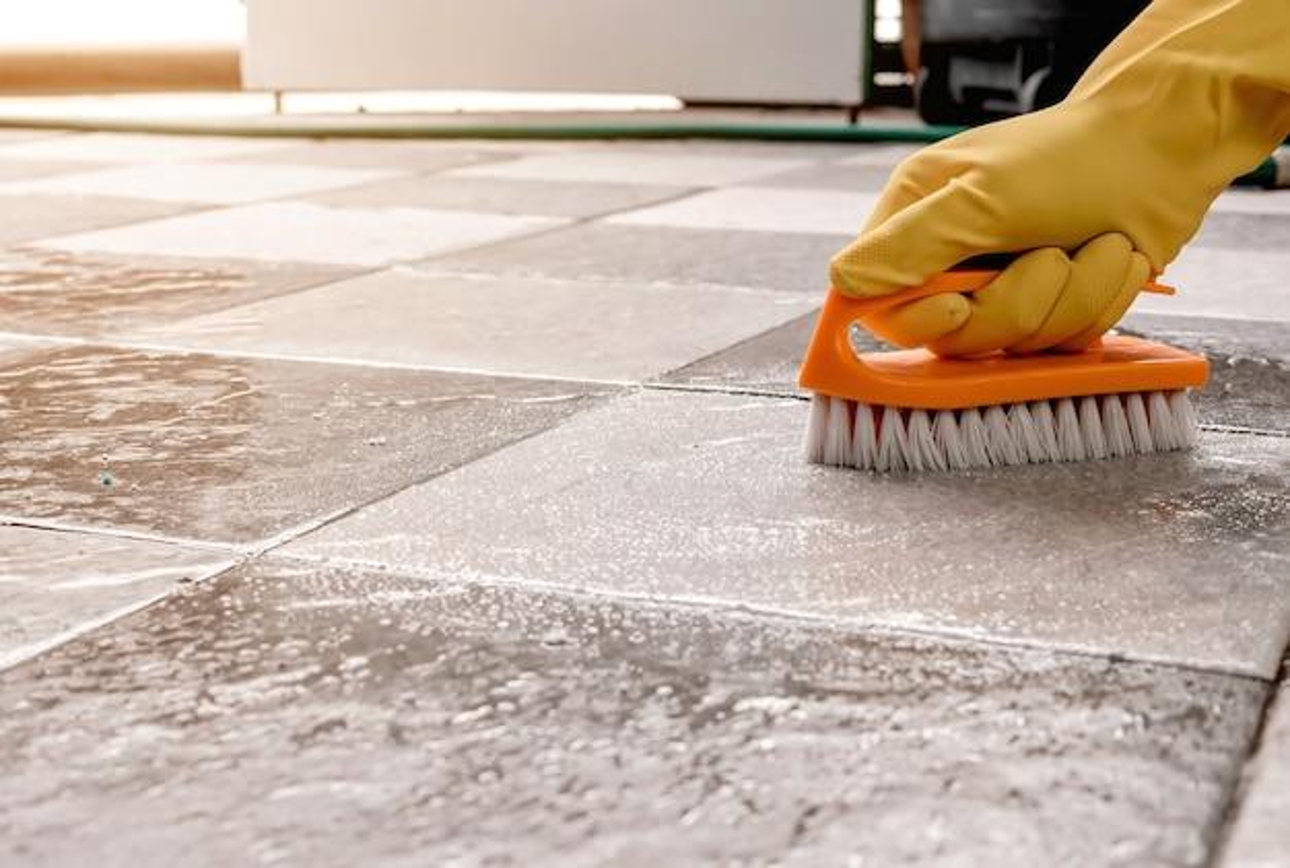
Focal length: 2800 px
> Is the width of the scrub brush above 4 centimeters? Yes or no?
yes
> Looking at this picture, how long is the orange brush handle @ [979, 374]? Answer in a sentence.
The physical length of the orange brush handle @ [979, 374] comes to roughly 14.5 centimeters.
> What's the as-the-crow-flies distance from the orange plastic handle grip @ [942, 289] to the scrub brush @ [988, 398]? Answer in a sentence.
The scrub brush @ [988, 398] lies at a distance from the orange plastic handle grip @ [942, 289] of about 4.4 centimeters.
